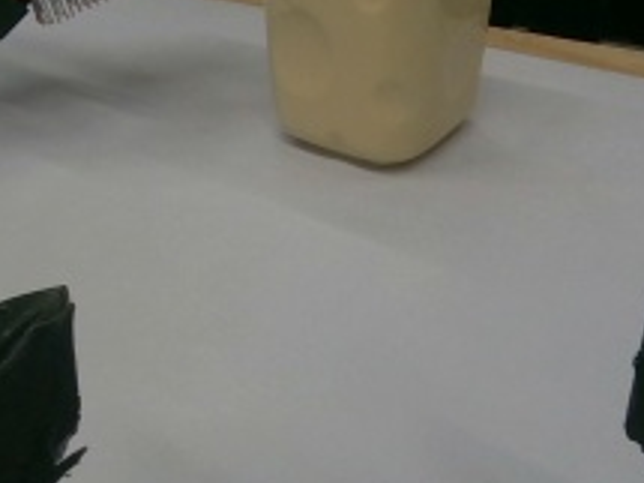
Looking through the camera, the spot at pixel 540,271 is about 24.2 centimeters away.
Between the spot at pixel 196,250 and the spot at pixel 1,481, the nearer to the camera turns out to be the spot at pixel 1,481.
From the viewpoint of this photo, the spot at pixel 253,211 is 28.1 centimeters away.
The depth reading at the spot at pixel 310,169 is 30.9 centimeters.
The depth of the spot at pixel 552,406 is 19.1 centimeters.
